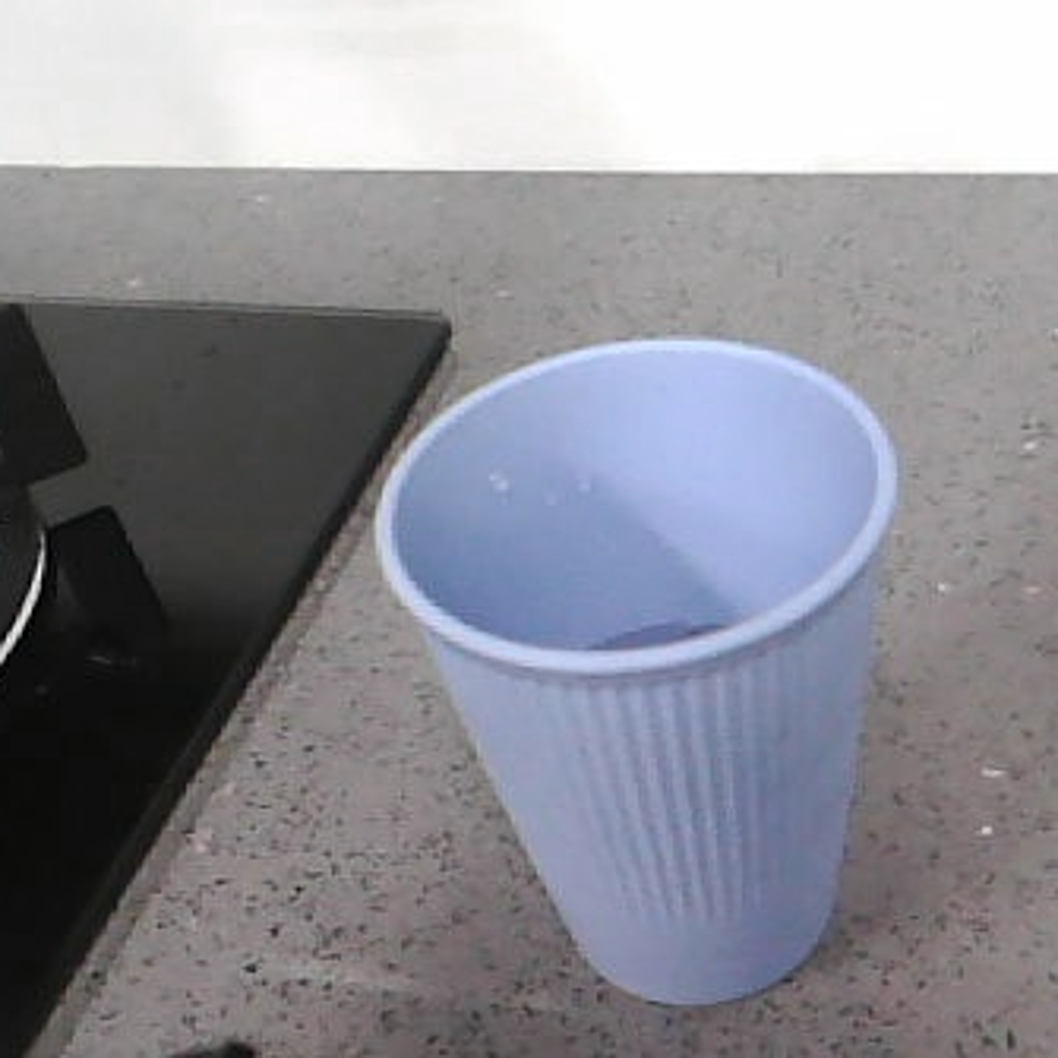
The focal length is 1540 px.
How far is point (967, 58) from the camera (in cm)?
49.9
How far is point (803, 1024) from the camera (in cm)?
29.6
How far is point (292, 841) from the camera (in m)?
0.343
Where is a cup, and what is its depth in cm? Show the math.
Location: (636, 535)
Edges: (574, 938), (663, 338)
Size in pixels = √((663 - 574)² + (938 - 338)²) = 607 px
True size ≈ 11.1 cm
Depth = focal length × true size / size in pixels = 1540 × 11.1 / 607 = 28.2 cm
